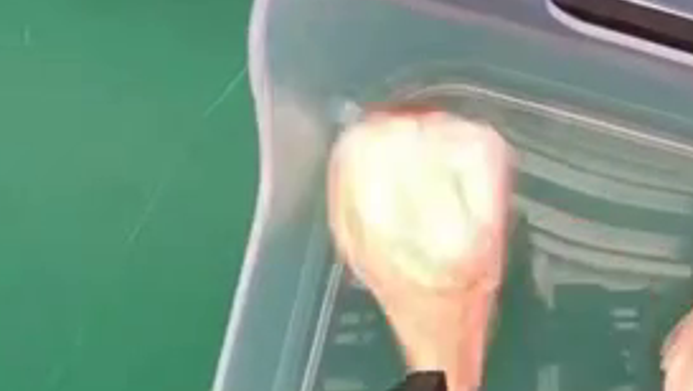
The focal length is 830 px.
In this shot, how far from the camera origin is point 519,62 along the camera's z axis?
7.59 inches

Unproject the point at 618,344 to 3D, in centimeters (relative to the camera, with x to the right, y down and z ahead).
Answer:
(6.6, 3.6, 19.2)

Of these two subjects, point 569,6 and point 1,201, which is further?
point 1,201

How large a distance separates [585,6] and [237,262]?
0.340ft

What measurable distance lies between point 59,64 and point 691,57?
145 millimetres

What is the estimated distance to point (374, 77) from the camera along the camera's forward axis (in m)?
0.20

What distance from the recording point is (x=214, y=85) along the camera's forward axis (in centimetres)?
20.8

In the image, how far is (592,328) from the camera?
193 millimetres

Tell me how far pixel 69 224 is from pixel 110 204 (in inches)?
0.41

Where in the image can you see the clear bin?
(313,46)

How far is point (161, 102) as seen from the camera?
0.21m

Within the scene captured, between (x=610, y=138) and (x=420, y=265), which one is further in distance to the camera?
(x=610, y=138)

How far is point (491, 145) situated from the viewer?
0.17m

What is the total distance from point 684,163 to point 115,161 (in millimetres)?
136

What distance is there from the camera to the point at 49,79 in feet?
0.70

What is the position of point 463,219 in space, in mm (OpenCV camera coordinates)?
(23, 5, 160)

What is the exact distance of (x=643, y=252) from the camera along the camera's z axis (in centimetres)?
19.3

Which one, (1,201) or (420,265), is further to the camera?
(1,201)
